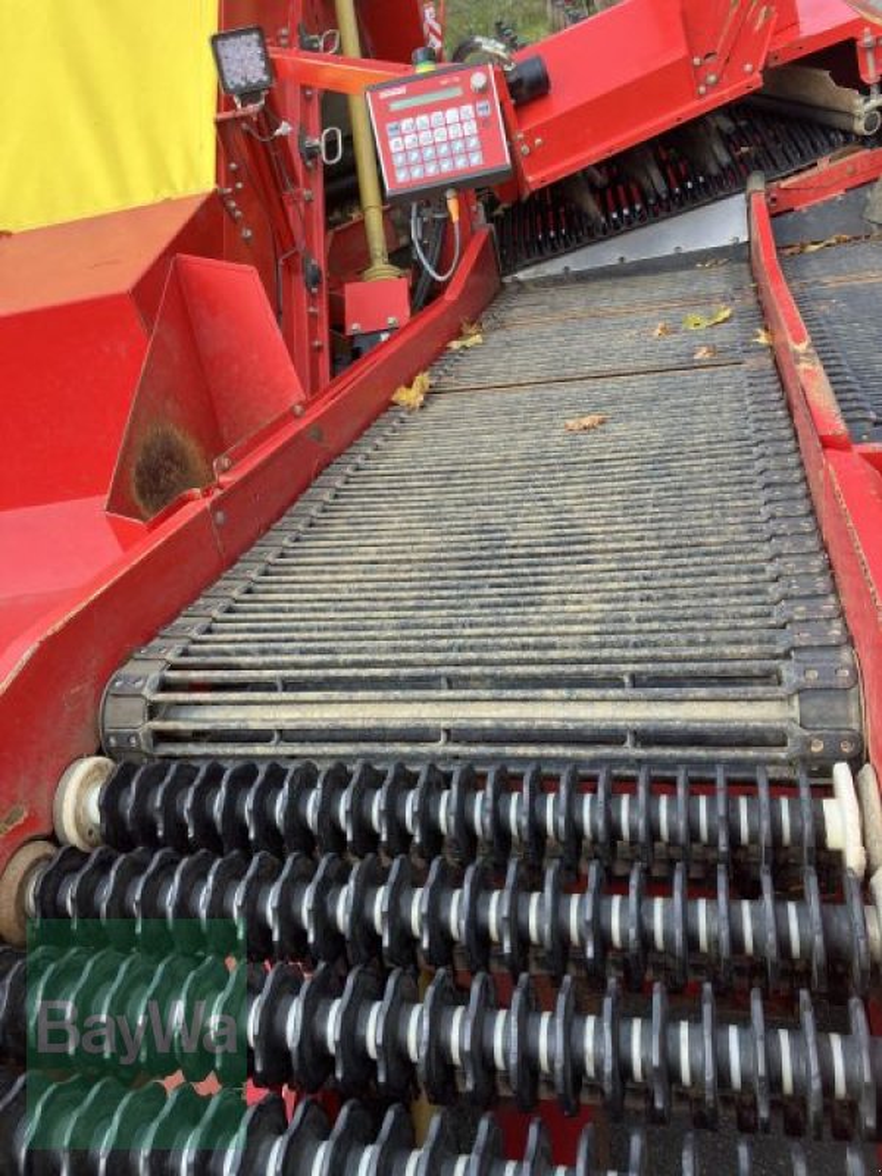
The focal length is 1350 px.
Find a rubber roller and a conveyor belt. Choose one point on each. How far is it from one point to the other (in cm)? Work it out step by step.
Rubber roller: pixel (462, 812), depth ≈ 129.2 cm
Conveyor belt: pixel (532, 562), depth ≈ 168.7 cm
Offset across the image ≈ 26.5 cm
Depth offset = 168.7 − 129.2 = 39.5 cm
Total distance = √(offset across the image² + depth offset²) = √(26.5² + 39.5²) = 47.6 cm
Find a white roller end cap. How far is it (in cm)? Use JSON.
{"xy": [850, 820], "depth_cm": 120.1}
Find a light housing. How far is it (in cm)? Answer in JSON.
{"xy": [243, 62], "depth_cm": 224.4}
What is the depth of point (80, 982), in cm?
122.8
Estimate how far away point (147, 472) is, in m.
1.968
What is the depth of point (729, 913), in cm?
117.3
